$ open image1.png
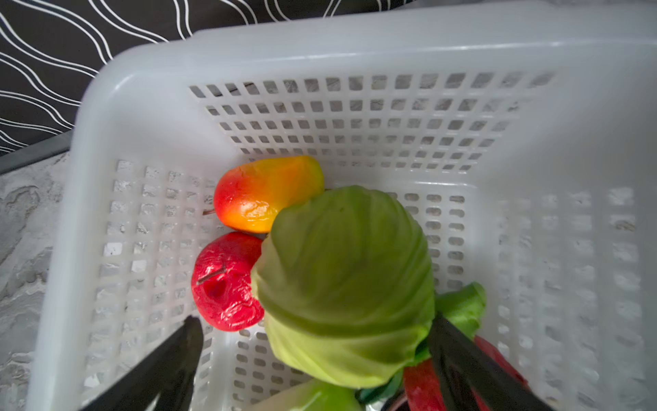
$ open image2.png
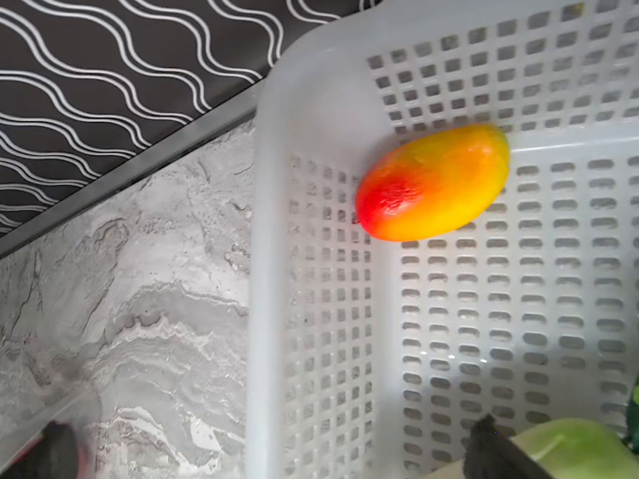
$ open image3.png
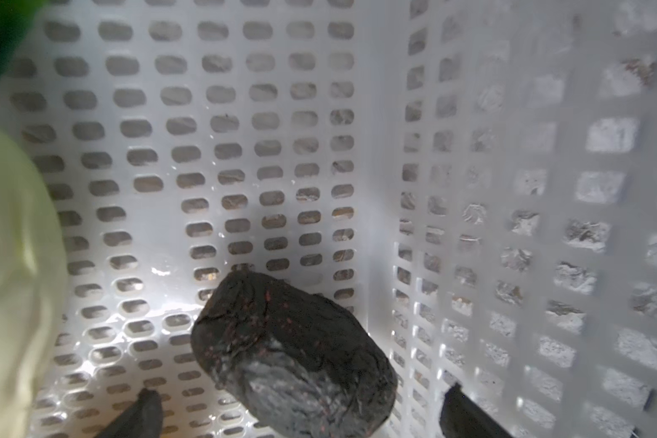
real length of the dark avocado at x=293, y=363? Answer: 8.3 cm.
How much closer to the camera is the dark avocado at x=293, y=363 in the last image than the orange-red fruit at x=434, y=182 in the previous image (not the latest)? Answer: 9.6 cm.
